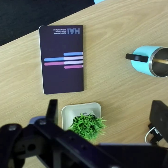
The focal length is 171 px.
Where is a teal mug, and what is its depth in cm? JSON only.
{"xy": [143, 67], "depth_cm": 52.0}
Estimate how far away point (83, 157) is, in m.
0.078
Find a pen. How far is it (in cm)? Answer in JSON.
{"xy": [166, 62], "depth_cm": 50.5}
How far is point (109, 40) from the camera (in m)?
0.564
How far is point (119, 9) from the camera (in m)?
0.546
